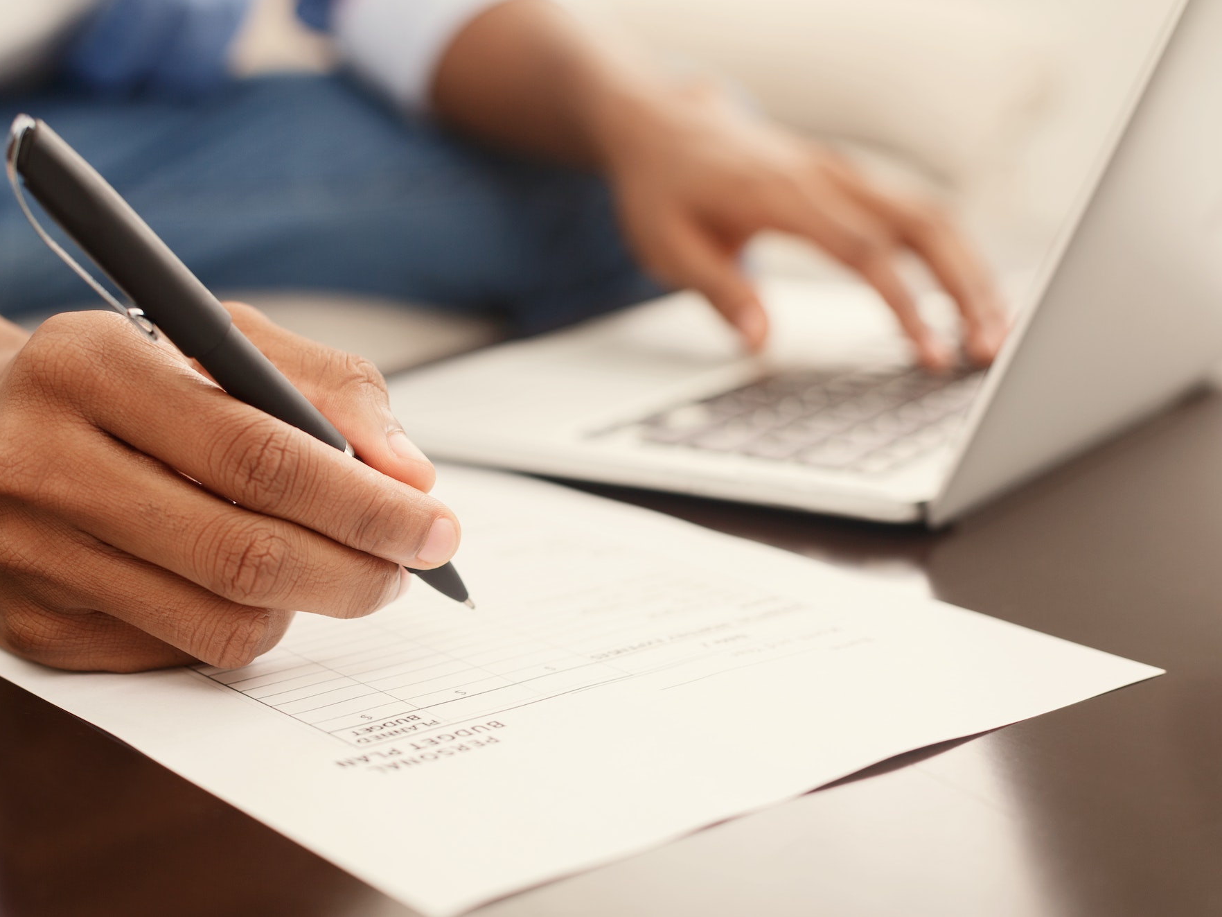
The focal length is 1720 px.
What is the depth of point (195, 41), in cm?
83.8
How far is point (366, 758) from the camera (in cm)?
37.2
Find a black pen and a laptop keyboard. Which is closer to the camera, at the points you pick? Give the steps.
Black pen: at (163, 290), depth ≈ 37.8 cm
Laptop keyboard: at (824, 418), depth ≈ 60.9 cm
Depths: 37.8 < 60.9
Closer: black pen
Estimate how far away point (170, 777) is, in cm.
36.6
